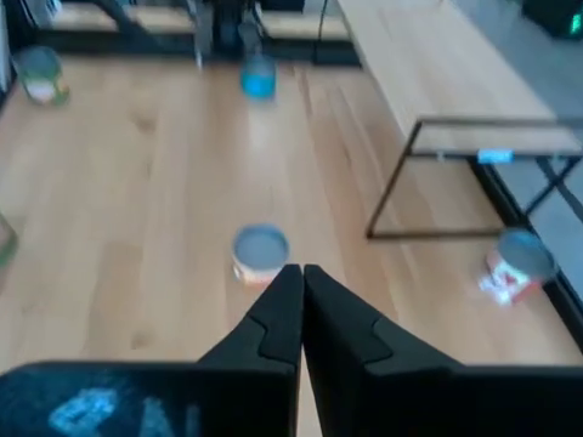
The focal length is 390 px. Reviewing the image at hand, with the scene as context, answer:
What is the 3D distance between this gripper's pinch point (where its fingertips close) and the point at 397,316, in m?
0.364

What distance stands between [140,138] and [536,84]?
9.470 ft

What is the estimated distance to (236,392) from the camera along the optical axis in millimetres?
33

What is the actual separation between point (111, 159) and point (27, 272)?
19.2 cm

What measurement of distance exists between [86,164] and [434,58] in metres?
0.486

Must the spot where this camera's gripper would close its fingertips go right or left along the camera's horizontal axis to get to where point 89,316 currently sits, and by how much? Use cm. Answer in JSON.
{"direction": "left", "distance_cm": 21.1}

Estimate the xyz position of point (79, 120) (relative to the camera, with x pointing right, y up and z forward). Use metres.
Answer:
(-0.326, 0.150, 0.569)

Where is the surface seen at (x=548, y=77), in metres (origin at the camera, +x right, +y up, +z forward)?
(1.739, 0.962, 2.760)

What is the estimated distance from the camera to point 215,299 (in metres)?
0.421

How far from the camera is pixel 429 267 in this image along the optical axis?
1.613 ft

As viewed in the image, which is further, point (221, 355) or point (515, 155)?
point (515, 155)

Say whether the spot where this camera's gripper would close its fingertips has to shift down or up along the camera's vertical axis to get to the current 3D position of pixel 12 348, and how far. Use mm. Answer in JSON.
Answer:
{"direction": "down", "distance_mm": 110}

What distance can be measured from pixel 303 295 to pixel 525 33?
391.8 cm

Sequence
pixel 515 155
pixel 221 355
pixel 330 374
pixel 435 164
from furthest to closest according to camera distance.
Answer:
pixel 435 164 > pixel 515 155 > pixel 330 374 > pixel 221 355

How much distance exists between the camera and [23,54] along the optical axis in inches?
21.78

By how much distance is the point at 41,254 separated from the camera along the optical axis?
422mm

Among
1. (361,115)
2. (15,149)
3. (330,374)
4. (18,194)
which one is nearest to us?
(330,374)

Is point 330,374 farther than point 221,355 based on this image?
Yes

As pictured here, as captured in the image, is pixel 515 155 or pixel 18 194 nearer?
pixel 515 155

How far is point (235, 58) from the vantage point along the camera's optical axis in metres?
0.723

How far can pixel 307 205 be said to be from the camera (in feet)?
1.731

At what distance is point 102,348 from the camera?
1.214 feet

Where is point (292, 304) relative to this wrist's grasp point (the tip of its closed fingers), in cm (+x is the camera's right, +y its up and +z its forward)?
(-0.1, 0.0, -3.2)

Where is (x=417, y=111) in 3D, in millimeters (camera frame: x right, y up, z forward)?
(137, 118, 437)

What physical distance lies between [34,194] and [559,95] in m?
3.046

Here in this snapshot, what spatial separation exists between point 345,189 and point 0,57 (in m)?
0.584

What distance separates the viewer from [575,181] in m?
2.051
